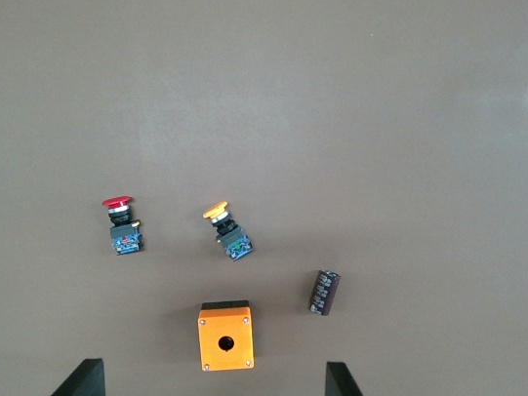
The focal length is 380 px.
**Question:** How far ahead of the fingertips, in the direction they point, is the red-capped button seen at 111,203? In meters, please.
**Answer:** Around 0.362 m.

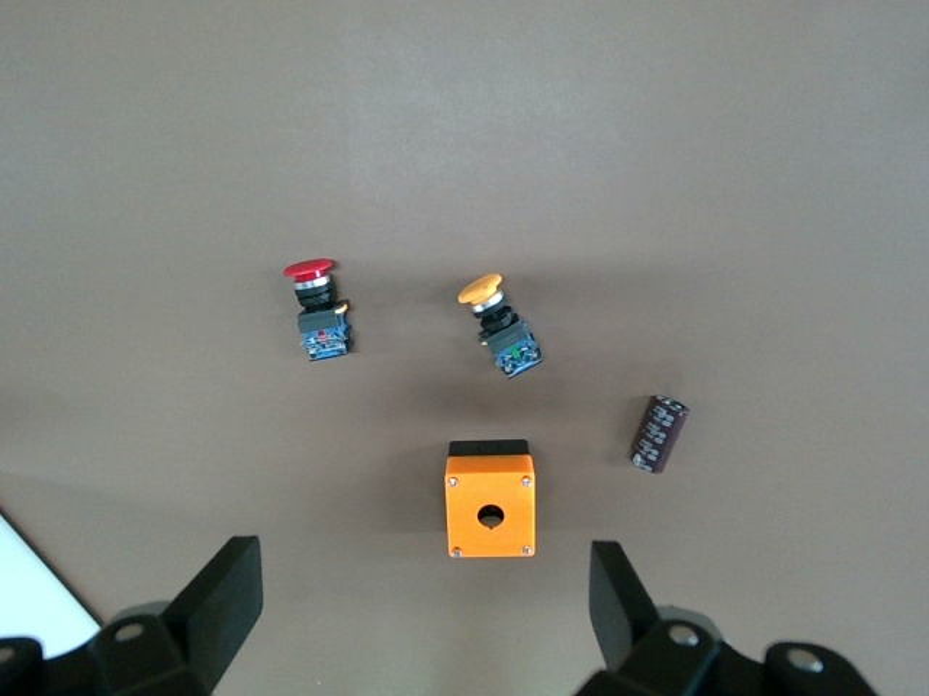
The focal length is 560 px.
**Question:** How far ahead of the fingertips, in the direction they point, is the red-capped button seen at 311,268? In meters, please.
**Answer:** Around 0.289 m.

